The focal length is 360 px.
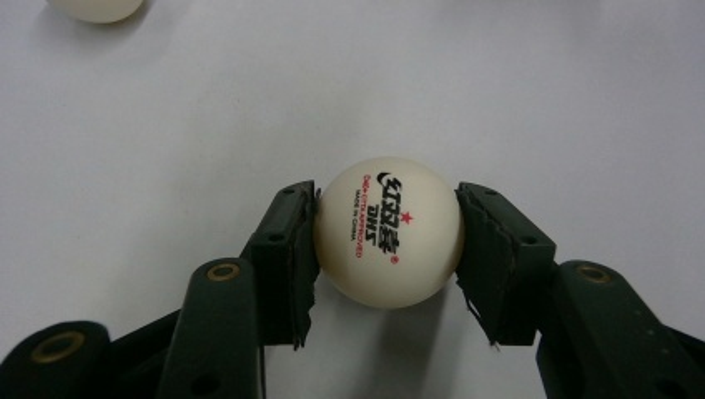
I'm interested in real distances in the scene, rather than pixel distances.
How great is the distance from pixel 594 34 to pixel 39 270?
0.219 metres

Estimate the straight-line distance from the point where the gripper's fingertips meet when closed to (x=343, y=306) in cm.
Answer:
3.0

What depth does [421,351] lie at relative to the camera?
0.107m

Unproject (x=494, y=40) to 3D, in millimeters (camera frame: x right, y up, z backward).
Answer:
(57, 63, -143)

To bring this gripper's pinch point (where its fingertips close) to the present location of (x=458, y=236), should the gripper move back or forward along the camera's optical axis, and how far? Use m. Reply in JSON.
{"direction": "back", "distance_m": 0.034}

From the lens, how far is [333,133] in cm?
13.0

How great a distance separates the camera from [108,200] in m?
0.122

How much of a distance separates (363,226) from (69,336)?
5.0 centimetres

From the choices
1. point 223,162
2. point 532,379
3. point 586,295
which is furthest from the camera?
point 223,162

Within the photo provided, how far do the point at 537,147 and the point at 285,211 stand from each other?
97 mm

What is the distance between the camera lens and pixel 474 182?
12.4cm

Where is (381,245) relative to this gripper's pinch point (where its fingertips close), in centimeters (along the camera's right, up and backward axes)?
(-0.5, -0.2, 4.4)

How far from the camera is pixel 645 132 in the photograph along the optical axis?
0.426ft

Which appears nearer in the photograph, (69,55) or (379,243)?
(379,243)

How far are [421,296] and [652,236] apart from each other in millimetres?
95

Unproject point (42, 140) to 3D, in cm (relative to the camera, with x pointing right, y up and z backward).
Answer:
(-11.2, 2.1, -13.0)

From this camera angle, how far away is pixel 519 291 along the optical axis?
0.066 meters

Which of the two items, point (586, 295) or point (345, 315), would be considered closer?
point (586, 295)

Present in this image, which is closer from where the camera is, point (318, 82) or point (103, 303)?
point (103, 303)

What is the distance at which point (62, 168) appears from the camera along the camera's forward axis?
0.414 ft

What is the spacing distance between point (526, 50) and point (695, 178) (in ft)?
0.243

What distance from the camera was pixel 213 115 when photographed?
0.435 feet

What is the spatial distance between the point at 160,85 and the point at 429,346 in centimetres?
13.4

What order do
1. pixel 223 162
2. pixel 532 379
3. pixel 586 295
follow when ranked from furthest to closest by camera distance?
pixel 223 162 > pixel 532 379 > pixel 586 295

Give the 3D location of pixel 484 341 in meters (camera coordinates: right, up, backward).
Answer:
(0.040, -0.043, -0.108)

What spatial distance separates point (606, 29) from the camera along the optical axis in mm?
144

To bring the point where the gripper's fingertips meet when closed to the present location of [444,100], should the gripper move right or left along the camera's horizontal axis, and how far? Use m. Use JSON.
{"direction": "right", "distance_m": 0.024}
